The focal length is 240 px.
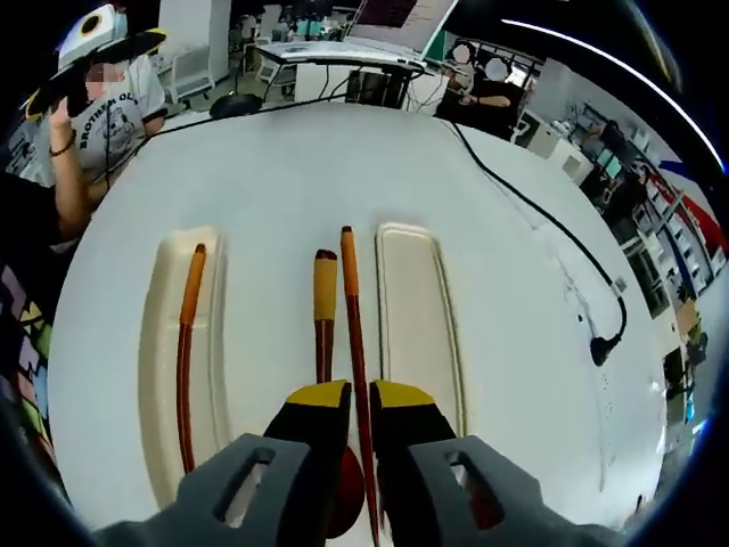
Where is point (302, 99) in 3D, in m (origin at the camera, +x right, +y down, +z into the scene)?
(-0.456, -1.337, 1.470)

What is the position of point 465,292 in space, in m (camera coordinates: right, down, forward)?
(0.085, 0.016, 0.183)

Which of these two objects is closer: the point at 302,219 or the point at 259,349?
the point at 259,349

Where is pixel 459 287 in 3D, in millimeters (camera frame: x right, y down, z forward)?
(80, 12, 184)

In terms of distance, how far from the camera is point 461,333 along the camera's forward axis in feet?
0.53

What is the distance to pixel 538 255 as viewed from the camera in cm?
23.6

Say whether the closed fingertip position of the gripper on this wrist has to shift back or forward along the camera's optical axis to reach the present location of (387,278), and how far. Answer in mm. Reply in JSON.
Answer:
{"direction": "forward", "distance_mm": 47}

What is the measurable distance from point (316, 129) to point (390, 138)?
10.9cm

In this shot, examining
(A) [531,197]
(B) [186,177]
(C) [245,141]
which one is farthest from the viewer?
(A) [531,197]

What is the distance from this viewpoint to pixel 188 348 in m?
0.12

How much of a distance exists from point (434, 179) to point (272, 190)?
18.8 cm

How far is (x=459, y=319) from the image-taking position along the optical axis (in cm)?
16.6

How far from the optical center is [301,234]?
184 mm

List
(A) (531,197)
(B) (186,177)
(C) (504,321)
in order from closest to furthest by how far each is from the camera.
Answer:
1. (C) (504,321)
2. (B) (186,177)
3. (A) (531,197)

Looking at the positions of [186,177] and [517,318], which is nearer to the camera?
[517,318]

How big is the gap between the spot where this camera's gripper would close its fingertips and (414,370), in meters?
0.03

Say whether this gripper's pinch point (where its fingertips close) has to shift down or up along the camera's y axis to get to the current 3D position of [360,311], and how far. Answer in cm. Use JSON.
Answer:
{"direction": "up", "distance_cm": 3.0}

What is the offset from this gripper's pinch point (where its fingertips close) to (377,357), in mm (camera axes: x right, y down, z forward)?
(-1, -3, 14)

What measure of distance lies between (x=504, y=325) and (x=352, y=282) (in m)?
0.13

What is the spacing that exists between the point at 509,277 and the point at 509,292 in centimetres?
1.9

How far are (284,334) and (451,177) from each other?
0.28 metres

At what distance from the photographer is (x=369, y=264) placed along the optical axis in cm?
18.0

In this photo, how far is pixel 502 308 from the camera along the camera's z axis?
181mm

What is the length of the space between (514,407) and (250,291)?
211mm

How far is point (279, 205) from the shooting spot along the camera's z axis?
0.20 meters

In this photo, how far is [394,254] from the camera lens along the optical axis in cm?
18.8

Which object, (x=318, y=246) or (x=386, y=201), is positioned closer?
(x=318, y=246)
